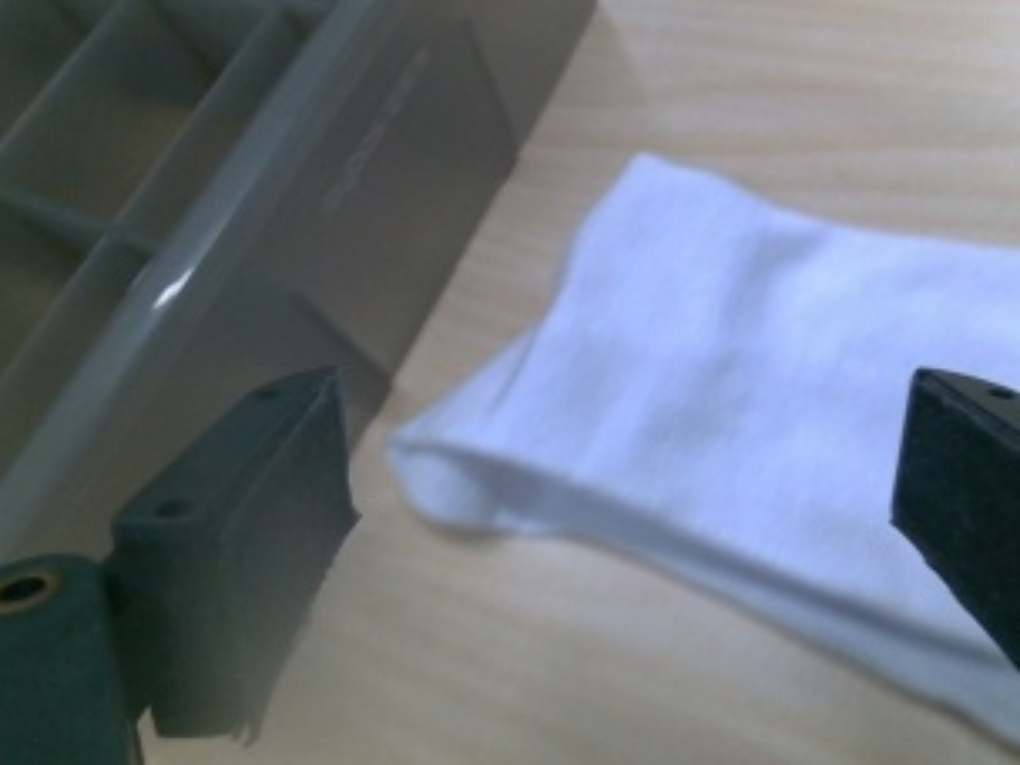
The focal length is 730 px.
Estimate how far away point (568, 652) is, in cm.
15.0
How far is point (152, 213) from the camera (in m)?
0.171
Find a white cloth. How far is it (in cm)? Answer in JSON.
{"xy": [679, 427], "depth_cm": 14.3}
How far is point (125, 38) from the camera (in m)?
0.212
